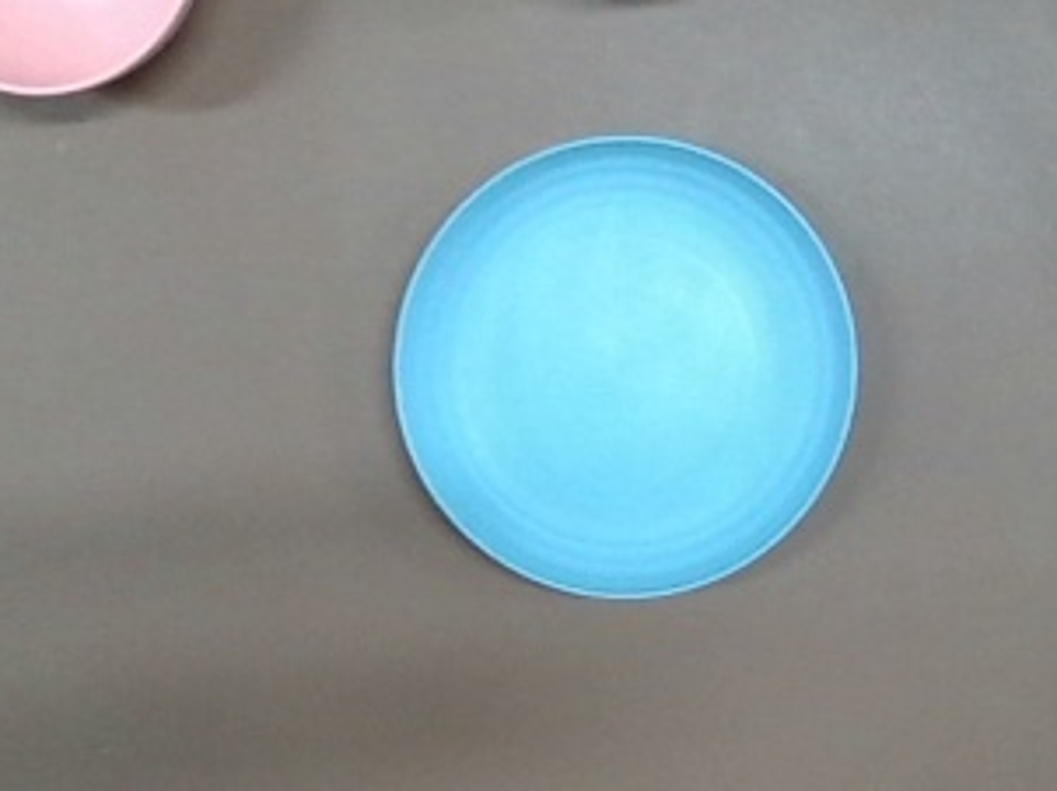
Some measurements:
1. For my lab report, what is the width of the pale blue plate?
roughly 0.202 metres
